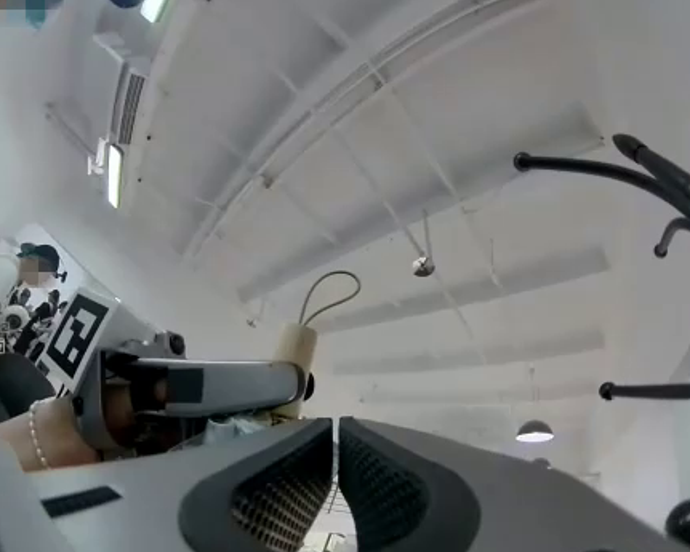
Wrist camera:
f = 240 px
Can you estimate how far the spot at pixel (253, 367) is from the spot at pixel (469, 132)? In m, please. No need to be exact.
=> 2.3
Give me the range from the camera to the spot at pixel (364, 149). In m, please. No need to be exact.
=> 2.1
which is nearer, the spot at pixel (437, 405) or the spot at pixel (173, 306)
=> spot at pixel (173, 306)
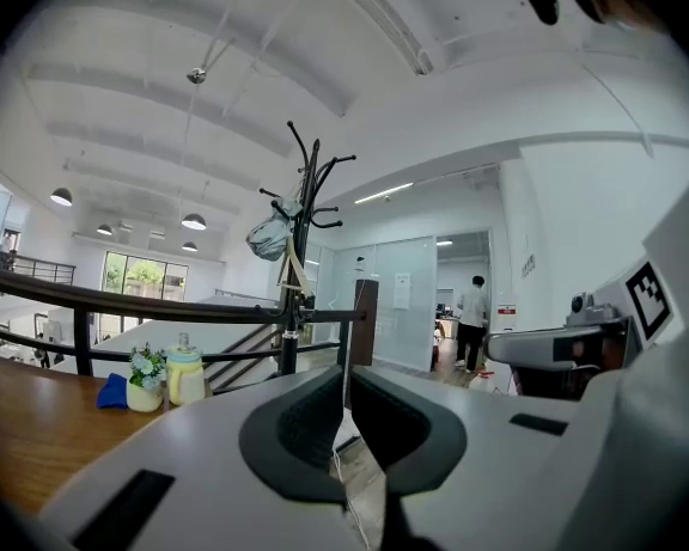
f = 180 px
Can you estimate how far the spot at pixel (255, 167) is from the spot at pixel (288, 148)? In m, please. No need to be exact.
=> 1.0
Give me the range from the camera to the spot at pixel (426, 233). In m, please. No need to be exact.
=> 3.1
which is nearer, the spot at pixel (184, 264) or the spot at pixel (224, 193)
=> spot at pixel (224, 193)
